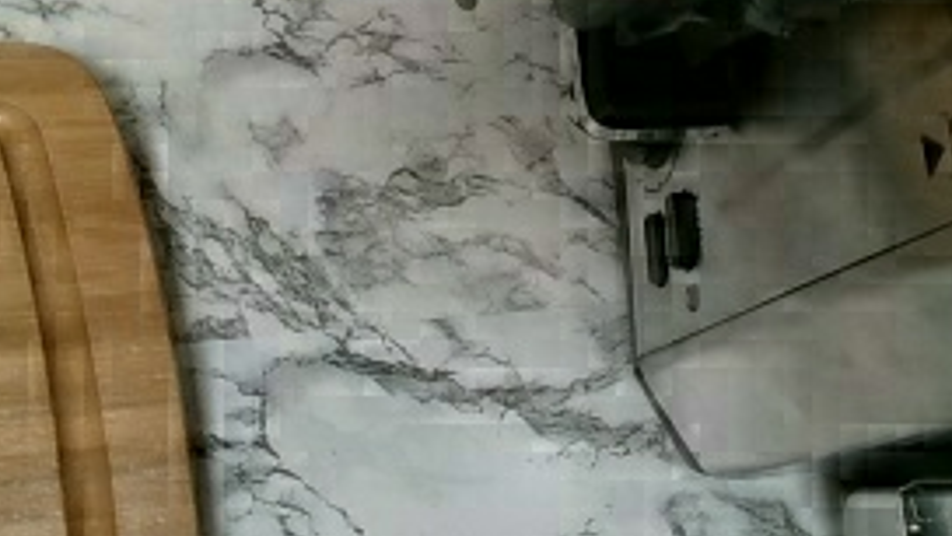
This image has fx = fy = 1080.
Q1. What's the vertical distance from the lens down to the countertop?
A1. About 10.4 inches

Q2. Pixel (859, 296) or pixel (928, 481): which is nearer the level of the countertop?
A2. Pixel (928, 481)

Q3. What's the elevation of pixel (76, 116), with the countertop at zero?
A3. About 0.7 inches

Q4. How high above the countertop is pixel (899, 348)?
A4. About 4.7 inches

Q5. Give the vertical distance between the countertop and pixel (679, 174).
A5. About 2.4 inches

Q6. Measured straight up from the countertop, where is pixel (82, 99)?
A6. About 0.7 inches

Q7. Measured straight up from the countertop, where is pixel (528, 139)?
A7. About 0.0 inches

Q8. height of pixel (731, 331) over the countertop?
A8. About 2.9 inches

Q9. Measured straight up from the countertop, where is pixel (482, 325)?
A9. About 0.0 inches

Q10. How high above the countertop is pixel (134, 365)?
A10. About 0.7 inches

